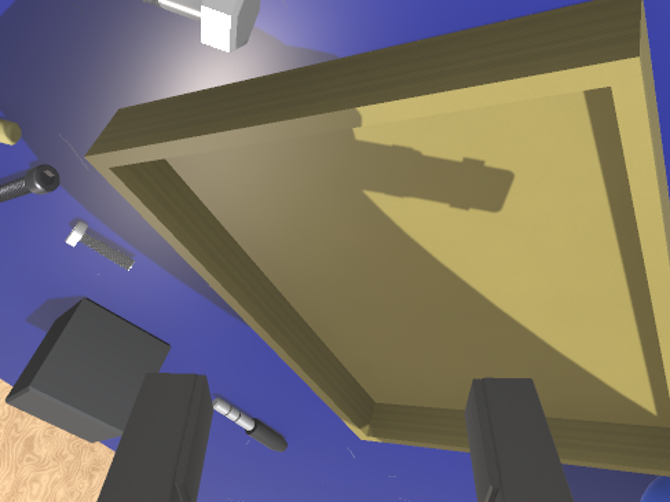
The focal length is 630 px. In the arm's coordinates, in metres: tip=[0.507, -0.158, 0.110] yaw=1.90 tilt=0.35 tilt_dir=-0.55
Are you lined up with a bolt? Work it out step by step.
Bolt: pixel (202, 2)
Going straight down, the gripper lands at: (421, 133)
Offset right in the picture ≈ -0.045 m
Offset up in the picture ≈ 0.033 m
Picture right, in the arm's axes = (cos(yaw), sin(yaw)) = (cos(1.90), sin(1.90)) = (-0.323, 0.946)
Picture up, in the arm's axes = (-sin(yaw), cos(yaw)) = (-0.946, -0.323)
Move = offset right · picture right + offset up · picture up = -0.045 · (-0.323, 0.946) + 0.033 · (-0.946, -0.323) = (-0.017, -0.053) m
Target = tip + move = (0.507, -0.158) + (-0.017, -0.053) = (0.490, -0.211) m
Distance to move = √((-0.017)² + (-0.053)²) = 0.056 m
Lined up (within 0.02 m)? 0.056 ≥ 0.02, so no
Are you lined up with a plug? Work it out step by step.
Plug: pixel (252, 427)
Going straight down, the gripper lands at: (421, 133)
Offset right in the picture ≈ -0.069 m
Offset up in the picture ≈ -0.250 m
Picture right, in the arm's axes = (cos(yaw), sin(yaw)) = (cos(1.90), sin(1.90)) = (-0.323, 0.946)
Picture up, in the arm's axes = (-sin(yaw), cos(yaw)) = (-0.946, -0.323)
Move = offset right · picture right + offset up · picture up = -0.069 · (-0.323, 0.946) + (-0.250) · (-0.946, -0.323) = (0.259, 0.015) m
Target = tip + move = (0.507, -0.158) + (0.259, 0.015) = (0.766, -0.143) m
Distance to move = √(0.259² + 0.015²) = 0.259 m
Lined up (within 0.02 m)? 0.259 ≥ 0.02, so no
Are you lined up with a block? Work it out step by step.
Block: pixel (88, 372)
Going straight down, the gripper lands at: (421, 133)
Offset right in the picture ≈ -0.128 m
Offset up in the picture ≈ -0.161 m
Picture right, in the arm's axes = (cos(yaw), sin(yaw)) = (cos(1.90), sin(1.90)) = (-0.323, 0.946)
Picture up, in the arm's axes = (-sin(yaw), cos(yaw)) = (-0.946, -0.323)
Move = offset right · picture right + offset up · picture up = -0.128 · (-0.323, 0.946) + (-0.161) · (-0.946, -0.323) = (0.194, -0.069) m
Target = tip + move = (0.507, -0.158) + (0.194, -0.069) = (0.701, -0.227) m
Distance to move = √(0.194² + (-0.069)²) = 0.206 m
Lined up (within 0.02 m)? 0.206 ≥ 0.02, so no
